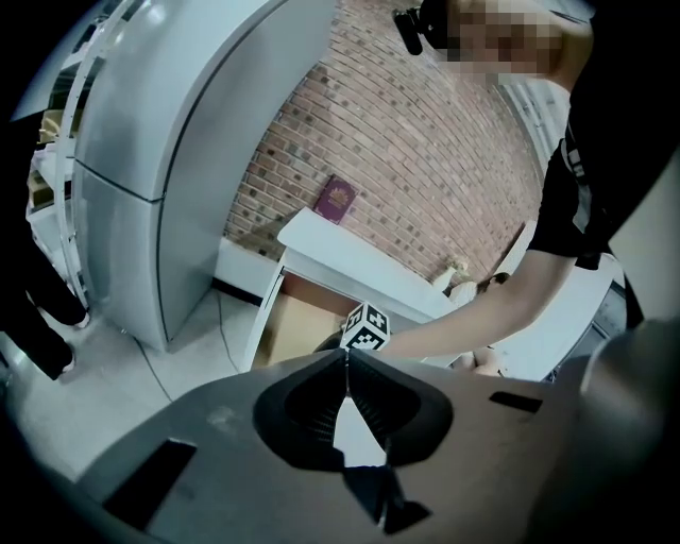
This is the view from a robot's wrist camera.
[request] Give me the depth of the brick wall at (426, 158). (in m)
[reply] Roughly 0.806 m.
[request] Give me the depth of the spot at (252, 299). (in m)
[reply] Roughly 1.027 m.
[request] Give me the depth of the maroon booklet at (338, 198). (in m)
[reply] Roughly 0.812 m.
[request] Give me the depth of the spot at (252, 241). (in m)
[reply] Roughly 0.890 m.
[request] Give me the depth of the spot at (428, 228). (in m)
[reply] Roughly 1.041 m.
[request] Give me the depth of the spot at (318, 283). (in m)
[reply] Roughly 0.450 m.
